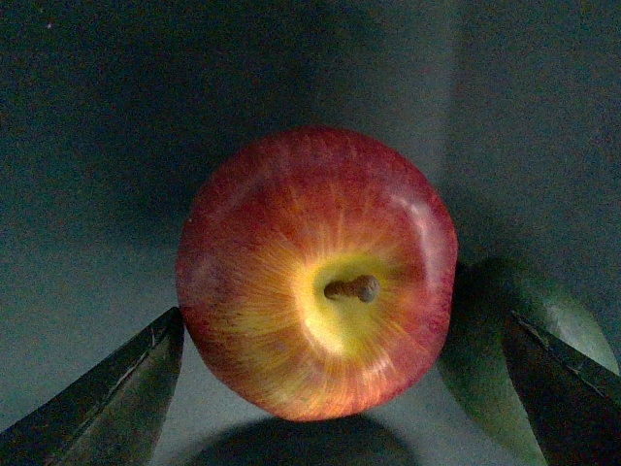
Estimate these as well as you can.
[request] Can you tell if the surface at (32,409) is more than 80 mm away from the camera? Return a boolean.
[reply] True
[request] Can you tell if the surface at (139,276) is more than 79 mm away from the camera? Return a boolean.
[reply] True
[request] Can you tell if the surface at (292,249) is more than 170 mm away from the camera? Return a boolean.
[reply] False
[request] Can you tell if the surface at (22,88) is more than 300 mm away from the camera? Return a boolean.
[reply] False
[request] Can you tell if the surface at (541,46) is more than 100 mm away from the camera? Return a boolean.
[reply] True
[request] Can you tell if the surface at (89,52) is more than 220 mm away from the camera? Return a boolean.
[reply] False
